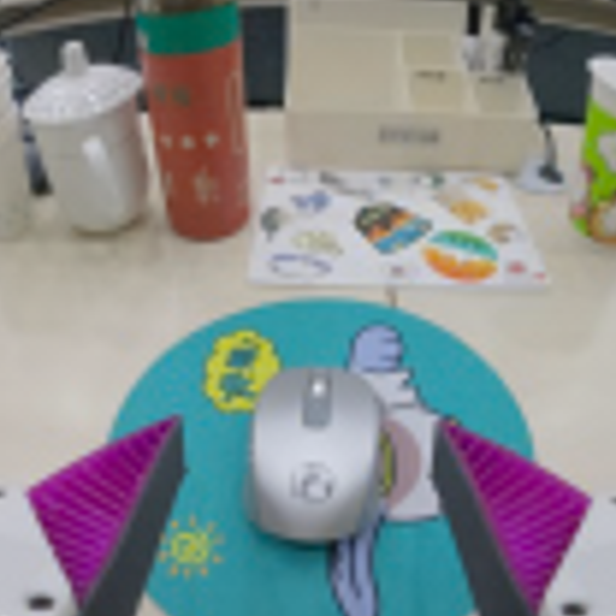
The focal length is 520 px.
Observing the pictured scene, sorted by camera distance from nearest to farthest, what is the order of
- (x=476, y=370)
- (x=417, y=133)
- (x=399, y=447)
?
(x=399, y=447)
(x=476, y=370)
(x=417, y=133)

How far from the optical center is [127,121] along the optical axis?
1.069 feet

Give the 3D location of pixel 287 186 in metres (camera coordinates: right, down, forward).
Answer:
(-0.017, -0.100, 0.422)

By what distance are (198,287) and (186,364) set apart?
2.66 inches

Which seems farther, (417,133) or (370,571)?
(417,133)

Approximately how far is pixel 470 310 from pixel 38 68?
6.598 feet

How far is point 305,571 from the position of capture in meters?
0.21

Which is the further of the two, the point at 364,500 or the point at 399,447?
the point at 399,447

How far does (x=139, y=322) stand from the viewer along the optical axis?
31.9 cm

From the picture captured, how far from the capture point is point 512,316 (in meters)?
0.32

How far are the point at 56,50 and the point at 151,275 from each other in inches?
72.89

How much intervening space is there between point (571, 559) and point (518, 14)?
1.470 feet

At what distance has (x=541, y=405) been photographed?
0.891 ft

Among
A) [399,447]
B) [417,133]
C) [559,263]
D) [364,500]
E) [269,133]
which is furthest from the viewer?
[269,133]

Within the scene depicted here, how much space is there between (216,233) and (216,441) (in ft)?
0.55

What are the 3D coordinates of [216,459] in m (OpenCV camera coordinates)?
(-0.046, 0.077, 0.252)

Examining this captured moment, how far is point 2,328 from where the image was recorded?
0.31 metres

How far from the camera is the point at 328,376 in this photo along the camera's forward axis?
24.6 centimetres

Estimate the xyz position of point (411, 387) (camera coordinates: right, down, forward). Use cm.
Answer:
(5.7, 4.5, 28.1)

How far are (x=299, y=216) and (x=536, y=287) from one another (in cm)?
18.4

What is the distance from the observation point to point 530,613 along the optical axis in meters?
0.07

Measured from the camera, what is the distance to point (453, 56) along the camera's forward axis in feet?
1.40

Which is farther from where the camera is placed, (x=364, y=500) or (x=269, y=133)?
(x=269, y=133)
